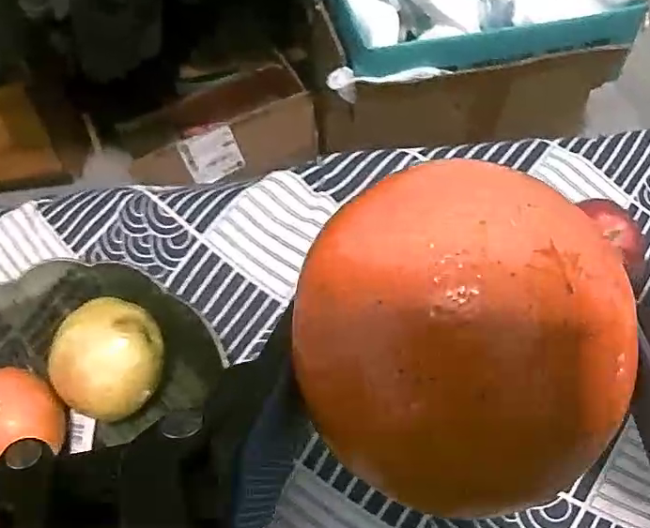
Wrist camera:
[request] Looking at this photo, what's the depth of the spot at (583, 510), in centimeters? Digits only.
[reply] 28.4
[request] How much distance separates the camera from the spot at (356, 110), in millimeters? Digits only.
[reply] 589
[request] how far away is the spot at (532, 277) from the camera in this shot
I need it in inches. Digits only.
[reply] 3.2
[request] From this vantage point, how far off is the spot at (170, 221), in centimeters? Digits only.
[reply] 39.0
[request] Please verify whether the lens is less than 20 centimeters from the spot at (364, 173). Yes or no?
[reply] no
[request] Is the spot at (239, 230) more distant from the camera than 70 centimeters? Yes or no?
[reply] no
